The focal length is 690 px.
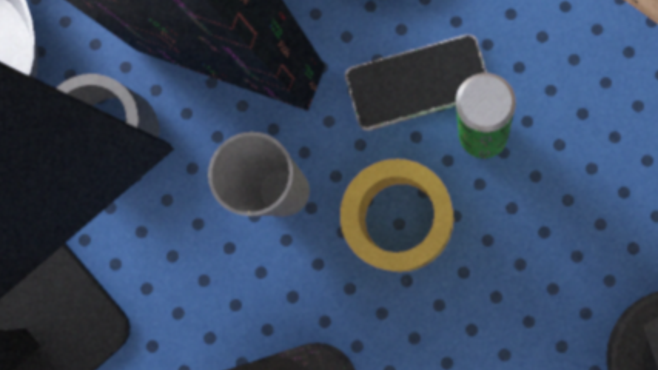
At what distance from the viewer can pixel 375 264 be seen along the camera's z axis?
2.229 feet

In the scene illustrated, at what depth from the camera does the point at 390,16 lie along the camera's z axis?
0.77m

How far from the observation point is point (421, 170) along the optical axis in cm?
68.4

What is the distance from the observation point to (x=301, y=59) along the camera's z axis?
0.69 meters

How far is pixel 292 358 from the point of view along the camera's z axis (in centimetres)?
58.2

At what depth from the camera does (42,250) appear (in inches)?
26.48

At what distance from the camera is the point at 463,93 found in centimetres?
60.0
